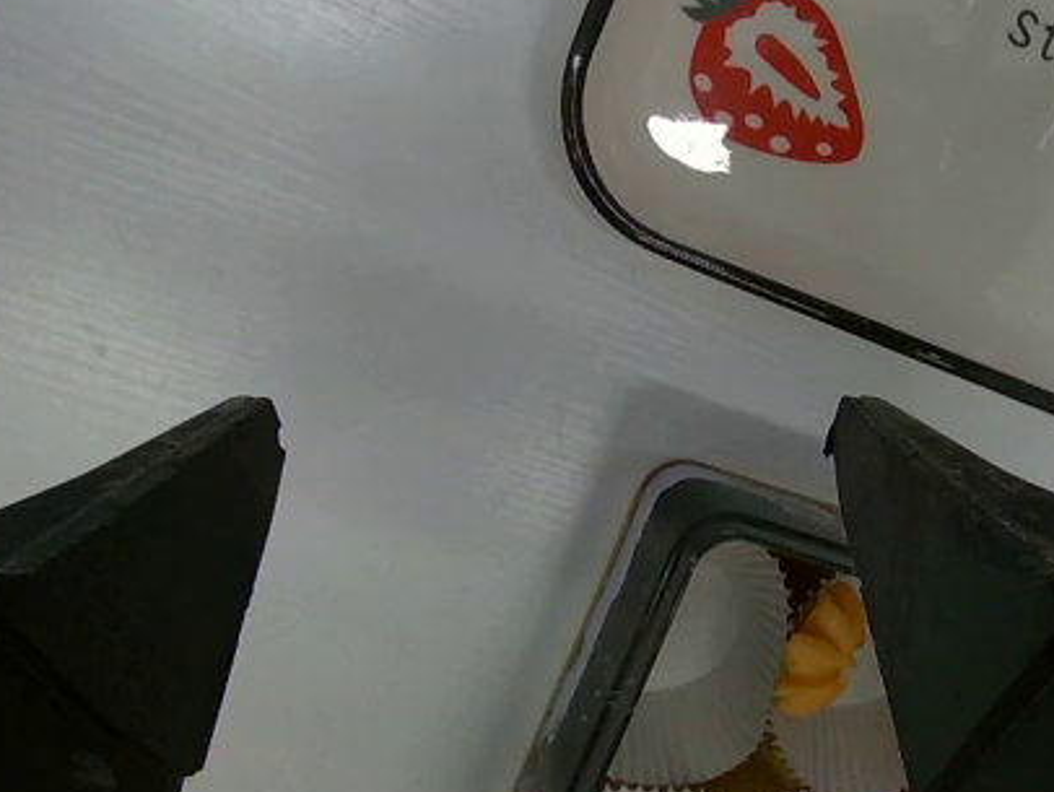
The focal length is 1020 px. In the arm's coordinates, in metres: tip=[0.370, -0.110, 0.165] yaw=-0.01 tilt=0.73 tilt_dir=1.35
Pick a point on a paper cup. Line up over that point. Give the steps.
Paper cup: pixel (704, 705)
Spot straight below the gripper: (479, 271)
Gap right in the image ≈ 0.065 m
Gap up in the image ≈ -0.140 m
Image right, in the arm's axes = (cos(yaw), sin(yaw)) = (cos(-0.01), sin(-0.01)) = (1.000, -0.010)
Image up, in the arm's axes = (-sin(yaw), cos(yaw)) = (0.010, 1.000)
Move = gap right * image right + gap up * image up = 0.065 * (1.000, -0.010) + (-0.140) * (0.010, 1.000) = (0.064, -0.141) m
Target = tip + move = (0.370, -0.110) + (0.064, -0.141) = (0.434, -0.251) m
Distance to move = sqrt(0.064^2 + (-0.141)^2) = 0.155 m
Lined up before moving (within 0.02 m)? 0.155 >= 0.02, so no
